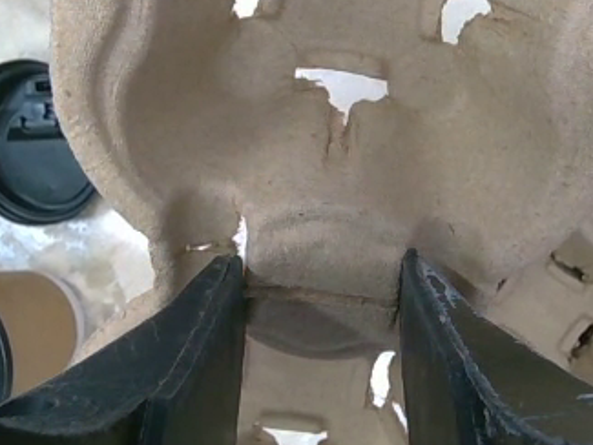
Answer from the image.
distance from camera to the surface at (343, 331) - 5.7 inches
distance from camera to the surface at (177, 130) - 5.5 inches
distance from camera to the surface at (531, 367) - 3.4 inches
